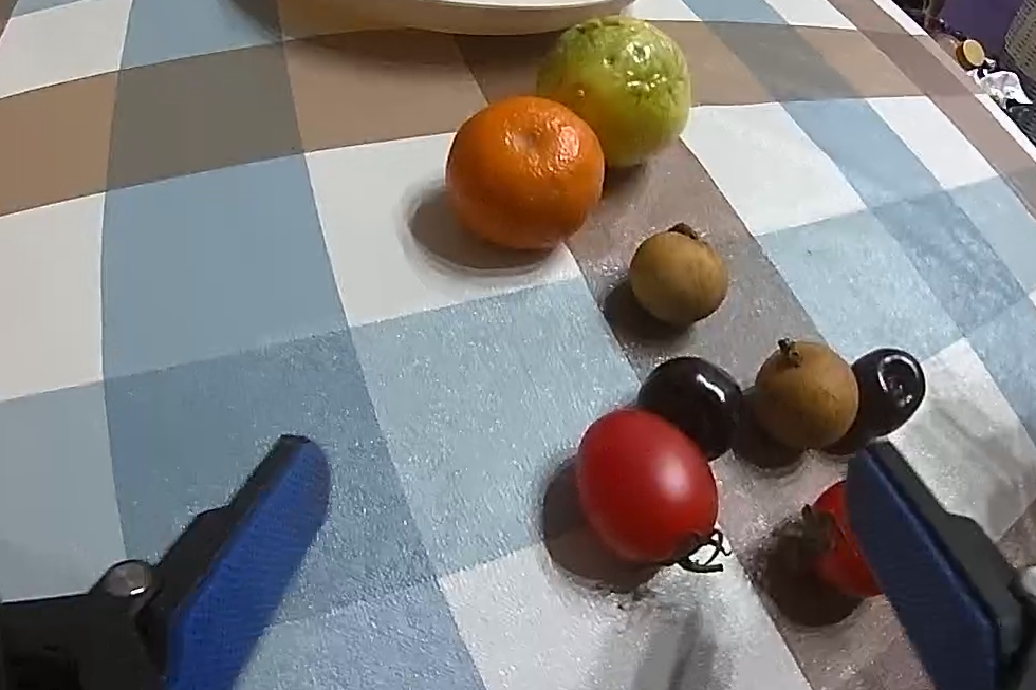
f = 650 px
width of the red tomato at (646,484): 27 mm.
viewer distance to the red tomato at (646,484): 123 mm.
